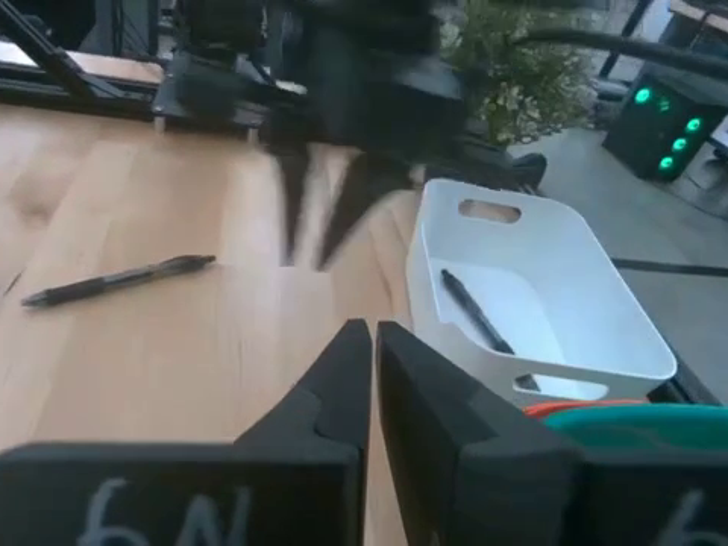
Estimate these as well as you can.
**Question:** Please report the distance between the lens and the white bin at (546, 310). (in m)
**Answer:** 0.442 m, roughly.

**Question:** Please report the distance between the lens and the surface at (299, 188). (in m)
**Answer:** 0.281 m, roughly.

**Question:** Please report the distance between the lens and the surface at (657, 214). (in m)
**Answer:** 2.606 m, roughly.

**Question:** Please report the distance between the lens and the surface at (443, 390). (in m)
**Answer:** 0.075 m, roughly.

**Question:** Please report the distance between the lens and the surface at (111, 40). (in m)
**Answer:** 1.757 m, roughly.

